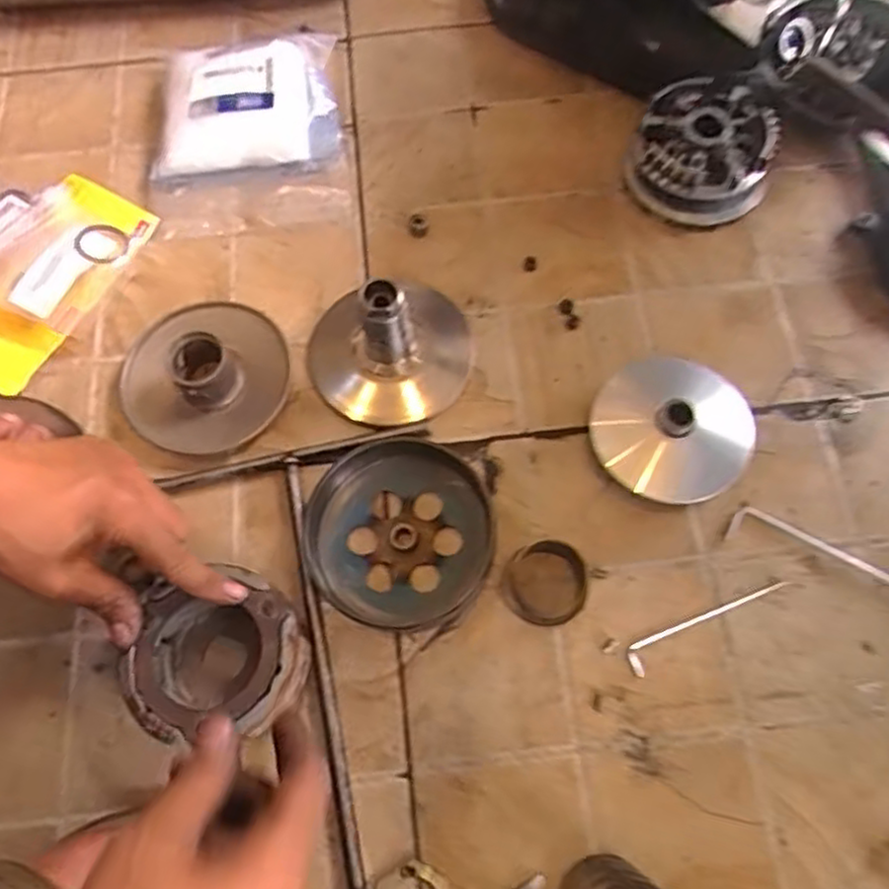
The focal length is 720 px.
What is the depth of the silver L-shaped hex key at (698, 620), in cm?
44.7
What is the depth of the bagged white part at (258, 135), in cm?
58.7
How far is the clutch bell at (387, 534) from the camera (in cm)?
45.9
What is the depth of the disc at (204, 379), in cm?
50.5
